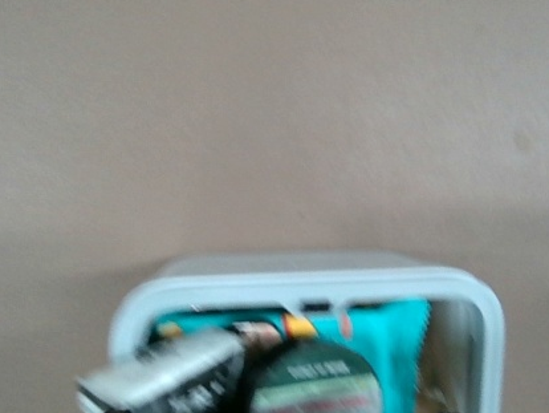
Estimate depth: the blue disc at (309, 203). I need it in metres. Not visible.
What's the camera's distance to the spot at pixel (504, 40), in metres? 0.313 metres.
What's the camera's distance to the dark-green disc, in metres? 0.180 metres.
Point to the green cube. No green cube in this image.
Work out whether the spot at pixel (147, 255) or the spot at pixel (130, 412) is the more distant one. The spot at pixel (147, 255).
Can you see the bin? Yes.
